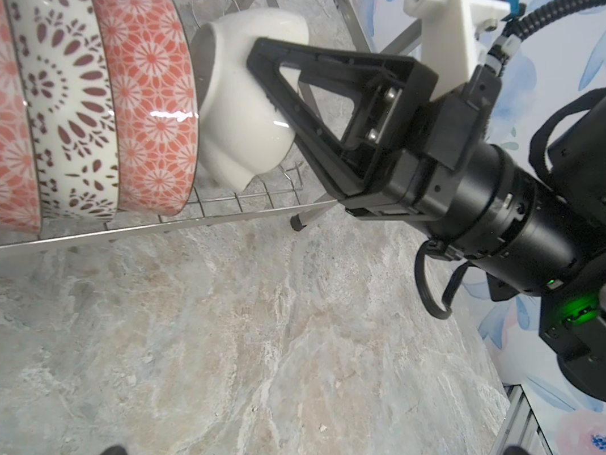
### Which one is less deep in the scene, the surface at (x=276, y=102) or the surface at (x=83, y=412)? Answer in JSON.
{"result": "surface at (x=276, y=102)"}

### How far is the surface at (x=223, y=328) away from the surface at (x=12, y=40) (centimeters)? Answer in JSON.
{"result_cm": 22.6}

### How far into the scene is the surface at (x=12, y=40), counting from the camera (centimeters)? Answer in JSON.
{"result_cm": 13.1}

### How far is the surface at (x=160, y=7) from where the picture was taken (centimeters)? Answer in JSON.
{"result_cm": 18.0}

